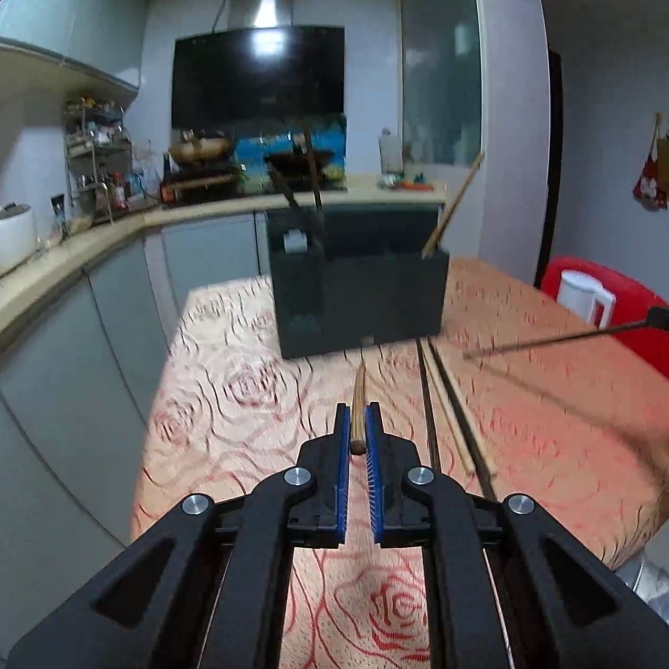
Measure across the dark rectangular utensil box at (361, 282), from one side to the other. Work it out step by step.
Actual size ~ 16.7 cm
Edges: (353, 206), (368, 345)
Size in pixels = sqrt((368 - 353)**2 + (345 - 206)**2) = 140 px
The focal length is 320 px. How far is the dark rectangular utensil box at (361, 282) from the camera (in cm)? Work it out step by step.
Depth = focal length * actual size / size in pixels = 320 * 16.7 / 140 = 38.2 cm
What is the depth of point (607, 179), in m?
1.481
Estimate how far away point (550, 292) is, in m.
0.922
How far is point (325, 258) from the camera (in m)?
0.328
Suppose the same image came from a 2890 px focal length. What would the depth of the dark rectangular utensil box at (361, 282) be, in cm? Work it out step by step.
Depth = focal length * actual size / size in pixels = 2890 * 16.7 / 140 = 344.7 cm
